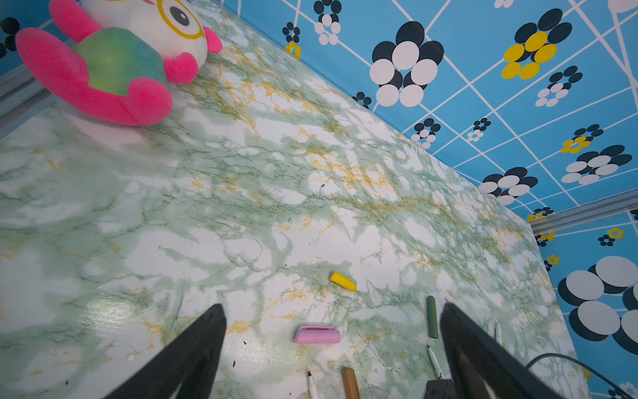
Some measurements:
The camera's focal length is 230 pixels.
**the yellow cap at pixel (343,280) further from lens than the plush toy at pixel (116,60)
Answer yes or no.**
Yes

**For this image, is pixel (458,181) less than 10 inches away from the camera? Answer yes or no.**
No

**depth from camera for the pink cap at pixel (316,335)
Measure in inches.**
11.0 inches

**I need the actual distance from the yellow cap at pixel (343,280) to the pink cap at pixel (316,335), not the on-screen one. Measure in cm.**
7.2 centimetres

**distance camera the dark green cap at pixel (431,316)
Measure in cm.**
37.6 centimetres

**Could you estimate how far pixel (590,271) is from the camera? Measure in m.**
0.626 metres

